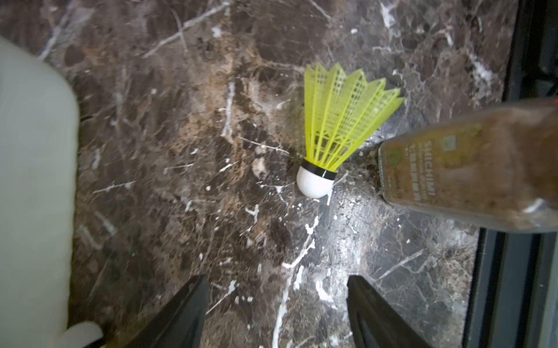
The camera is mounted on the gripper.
finger-to-neon yellow shuttlecock at x=349, y=105 gap ... 9.6 cm
